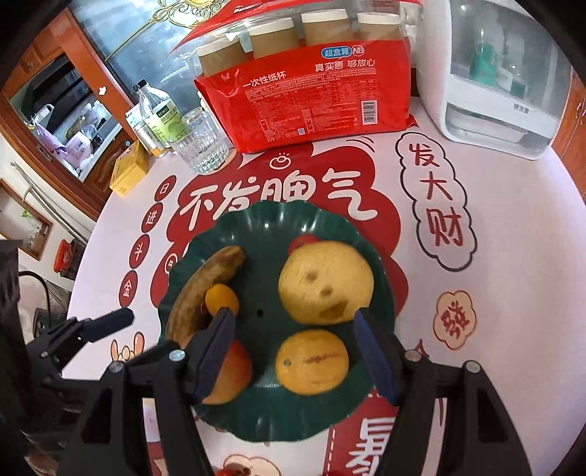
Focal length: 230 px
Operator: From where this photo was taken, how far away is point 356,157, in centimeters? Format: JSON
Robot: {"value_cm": 27.4}
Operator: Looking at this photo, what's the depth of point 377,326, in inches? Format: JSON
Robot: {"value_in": 3.7}
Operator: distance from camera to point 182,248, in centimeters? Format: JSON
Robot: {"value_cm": 28.4}
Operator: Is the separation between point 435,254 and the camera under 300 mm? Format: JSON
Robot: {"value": true}
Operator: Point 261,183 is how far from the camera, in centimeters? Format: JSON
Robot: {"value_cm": 29.5}
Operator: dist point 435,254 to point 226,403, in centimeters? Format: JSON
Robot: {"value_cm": 25.2}
